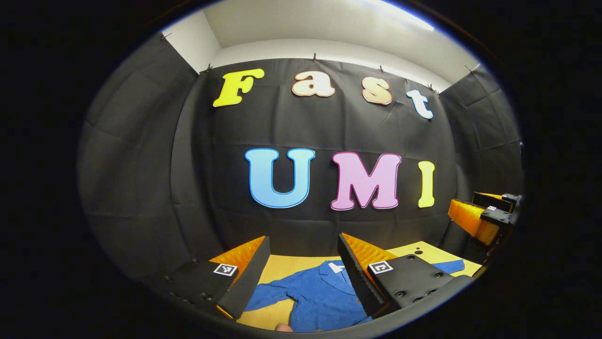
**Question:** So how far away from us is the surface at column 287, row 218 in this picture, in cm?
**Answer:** Around 69.0 cm

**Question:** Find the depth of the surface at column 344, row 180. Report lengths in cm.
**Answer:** Around 67.7 cm

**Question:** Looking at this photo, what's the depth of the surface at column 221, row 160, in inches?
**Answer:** Around 27.5 in

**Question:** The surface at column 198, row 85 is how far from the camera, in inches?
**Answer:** Around 26.6 in

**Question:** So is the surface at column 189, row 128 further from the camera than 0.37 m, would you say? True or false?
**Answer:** True

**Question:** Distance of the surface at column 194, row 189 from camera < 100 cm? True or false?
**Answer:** True

